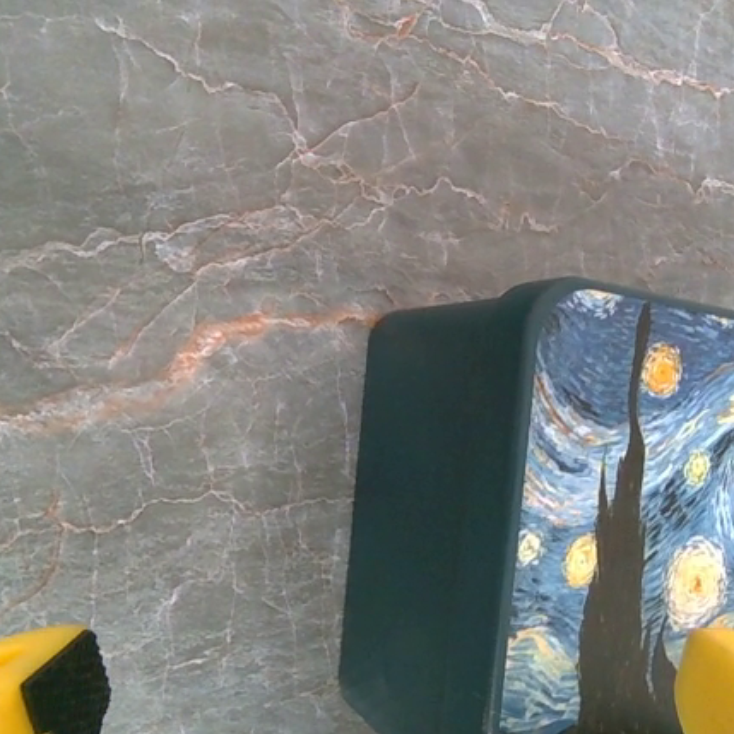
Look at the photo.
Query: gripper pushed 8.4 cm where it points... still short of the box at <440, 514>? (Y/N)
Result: N.
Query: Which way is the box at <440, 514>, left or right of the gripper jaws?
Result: Right.
